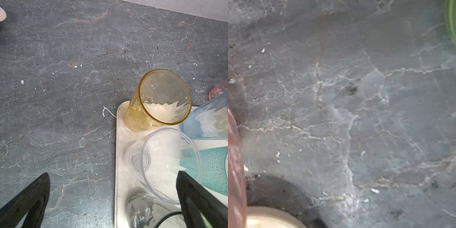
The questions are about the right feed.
nearer to lens (the spot at 449,141 / the spot at 295,36)	The spot at 295,36.
distant one of the spot at 418,195, the spot at 347,40	The spot at 418,195.
the spot at 277,62 range from camera	14 centimeters.
depth to the spot at 292,144	16 centimeters.
the spot at 375,36 z-depth	15 centimeters.
